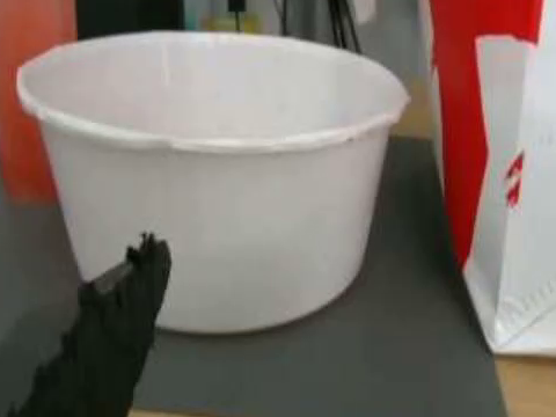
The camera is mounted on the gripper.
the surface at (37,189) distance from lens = 0.461 m.
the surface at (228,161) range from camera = 0.274 m.
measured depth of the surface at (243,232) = 0.290 m.
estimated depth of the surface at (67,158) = 0.299 m.
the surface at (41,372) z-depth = 0.090 m.
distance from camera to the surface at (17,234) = 0.449 m.
